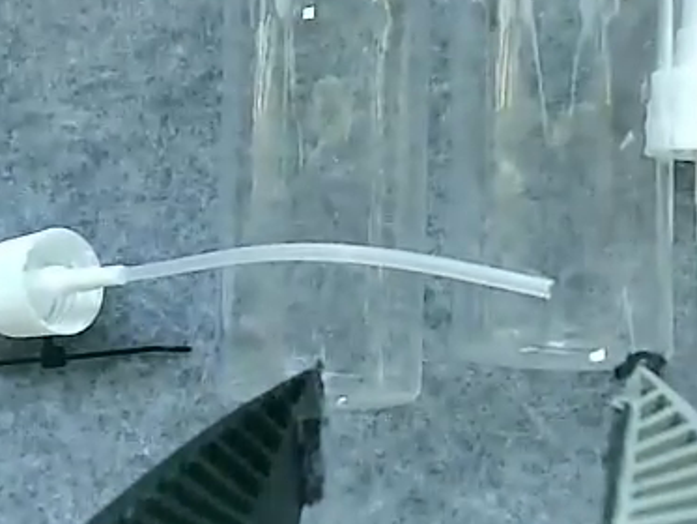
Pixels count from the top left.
Query: What's the camera-distance offset of the point at (x=128, y=146) beyond the point at (x=671, y=130)?
Result: roughly 35mm
Query: Depth to the point at (x=398, y=214), please.
Result: roughly 191mm
Query: Q: distance between the point at (x=398, y=214) and the point at (x=4, y=145)?
Result: roughly 99mm
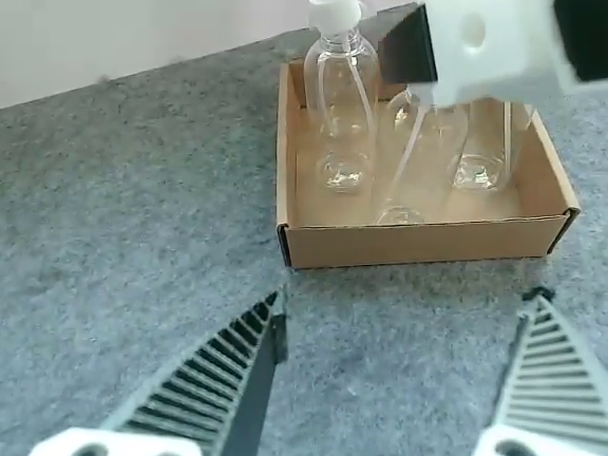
Query: Depth to the dip tube at pixel (x=407, y=164), please.
Result: roughly 320mm
Query: Q: distance between the cardboard box at pixel (x=419, y=243) and the dip tube at pixel (x=407, y=164)?
Result: roughly 83mm
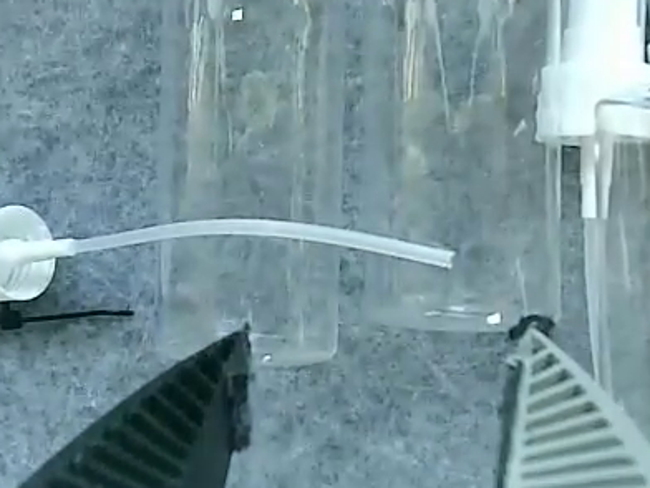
Query: Depth to the point at (x=80, y=372), please.
Result: roughly 198mm
Query: Q: distance between the point at (x=179, y=238) and the point at (x=612, y=382)?
Result: roughly 113mm
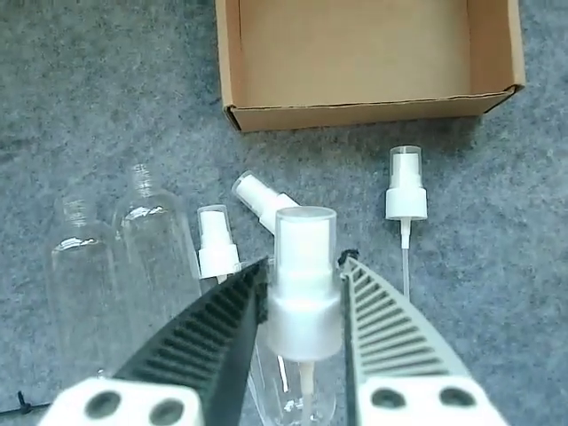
Query: Depth to the point at (x=429, y=106), please.
Result: roughly 215mm
Query: Q: distance between the point at (x=429, y=106) and the point at (x=161, y=19)?
Result: roughly 177mm
